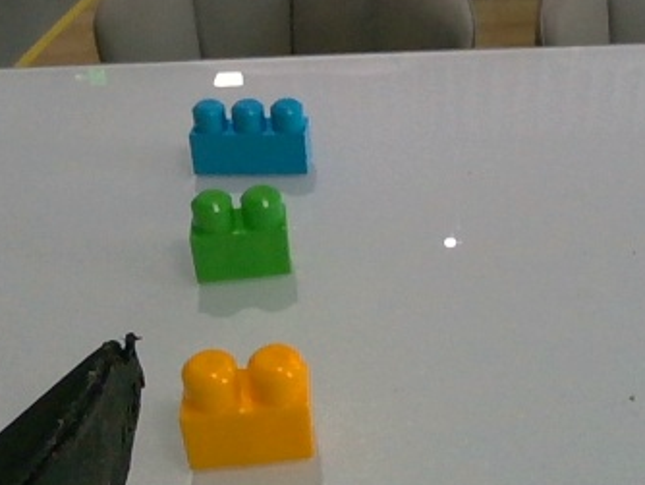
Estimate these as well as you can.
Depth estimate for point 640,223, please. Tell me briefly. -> Looks like 56.0 cm.
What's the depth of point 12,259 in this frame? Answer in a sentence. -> It's about 57.1 cm away.
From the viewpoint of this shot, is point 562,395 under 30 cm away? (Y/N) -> N
